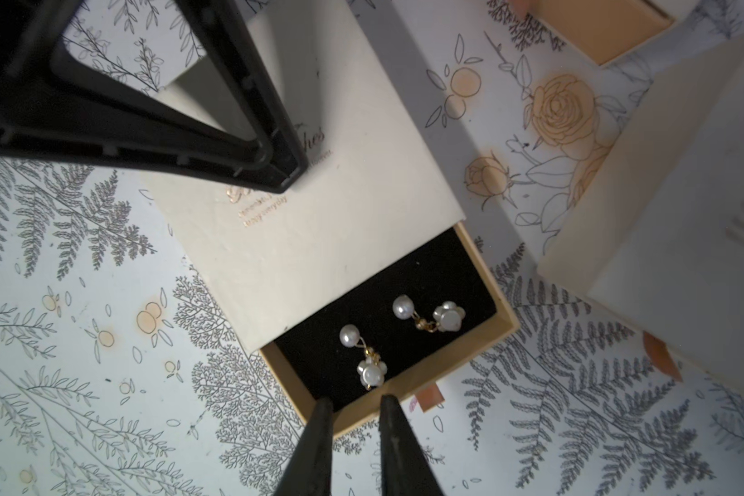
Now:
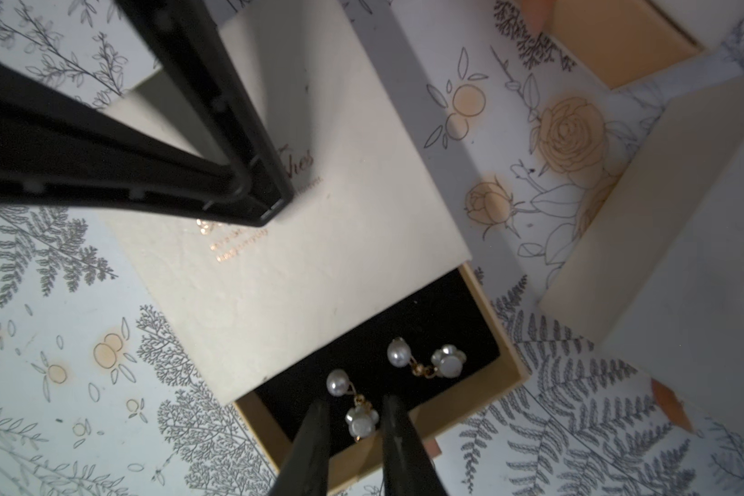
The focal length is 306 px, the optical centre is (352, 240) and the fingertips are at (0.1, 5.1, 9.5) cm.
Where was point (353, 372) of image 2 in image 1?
[363, 328]
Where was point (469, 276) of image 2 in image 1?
[465, 236]
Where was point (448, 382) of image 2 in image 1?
[449, 336]
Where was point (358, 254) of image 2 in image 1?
[364, 217]
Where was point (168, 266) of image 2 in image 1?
[202, 231]
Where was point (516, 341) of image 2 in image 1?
[516, 305]
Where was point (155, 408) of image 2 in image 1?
[190, 369]
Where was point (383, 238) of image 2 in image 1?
[386, 203]
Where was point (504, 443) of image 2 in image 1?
[507, 402]
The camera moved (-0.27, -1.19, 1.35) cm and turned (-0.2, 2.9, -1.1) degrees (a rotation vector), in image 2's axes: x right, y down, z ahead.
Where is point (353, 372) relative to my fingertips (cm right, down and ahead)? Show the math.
In image 1: (363, 328)
Lens distortion: small
Corrected for the turn = (363, 328) rotated by (0.2, -2.9, 1.1) degrees = (346, 327)
Shift in y = 327 - 372 = -45 px
Pixels from centre = 327 - 240 = 87 px
Depth = (focal length * move down - pixels from centre * move ahead) / shift = (306 * (-1.19) - 87 * 1.35) / (-45) = (-364.14 - 117.45) / (-45) = -481.59 / (-45) = 10.7 cm
Right of the camera ≈ 0.0 cm
Down from the camera ≈ 4.3 cm
Offset = (right, down, depth) - fingertips = (0.0, 4.3, 10.7) - (0.1, 5.1, 9.5) = (-0.1, -0.8, 1.2) cm
Would closing now pinch that exact spot? maybe
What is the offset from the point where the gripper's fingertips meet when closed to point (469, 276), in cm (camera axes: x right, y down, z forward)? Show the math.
In image 1: (465, 236)
Lens distortion: small
Corrected for the turn = (465, 236) rotated by (0.2, -2.9, 1.1) degrees = (448, 237)
Shift in y = 237 - 276 = -39 px
Pixels from centre = 237 - 240 = -3 px
Depth = (focal length * move down - pixels from centre * move ahead) / shift = (306 * (-1.19) - (-3) * 1.35) / (-39) = (-364.14 - (-4.05)) / (-39) = -360.09 / (-39) = 9.2 cm
Right of the camera = (x - centre x) * depth / focal length = (469 - 352) * 9.2 / 306 = 3.5 cm
Down from the camera = (y - centre y) * depth / focal length = (276 - 240) * 9.2 / 306 = 1.1 cm
Offset = (right, down, depth) - fingertips = (3.5, 1.1, 9.2) - (0.1, 5.1, 9.5) = (3.4, -4.0, -0.3) cm
Would closing now pinch that exact spot? no
